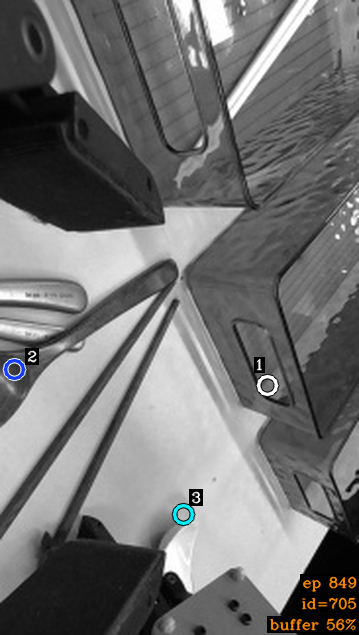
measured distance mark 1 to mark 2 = 20.6cm
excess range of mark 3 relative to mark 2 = 13.5cm
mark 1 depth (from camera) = 34.2cm
